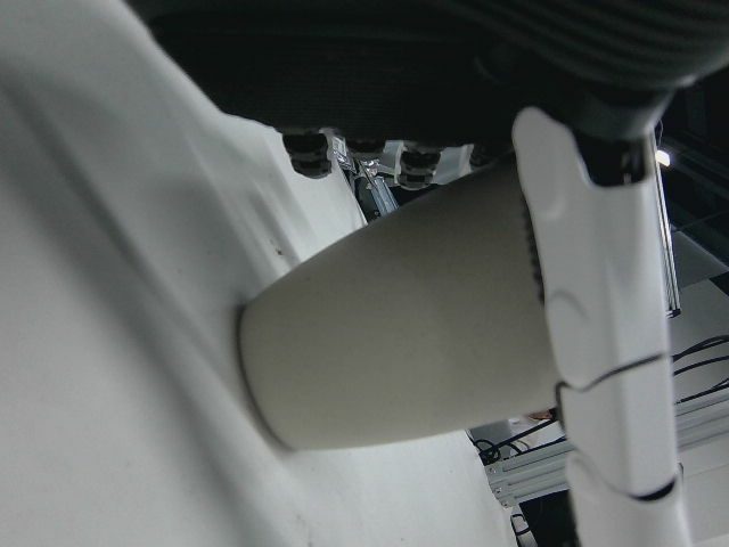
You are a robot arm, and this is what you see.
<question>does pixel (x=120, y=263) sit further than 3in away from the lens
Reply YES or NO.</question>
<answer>YES</answer>
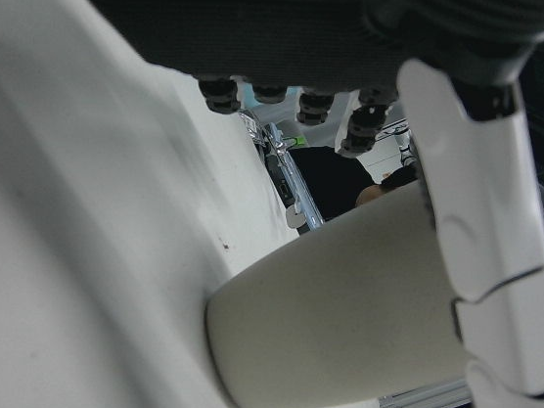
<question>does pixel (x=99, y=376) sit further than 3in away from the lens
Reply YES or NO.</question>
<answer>YES</answer>
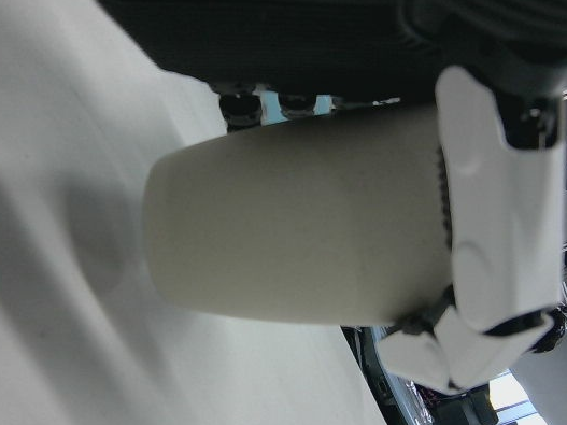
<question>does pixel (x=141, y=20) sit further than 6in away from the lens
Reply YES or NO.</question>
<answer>NO</answer>
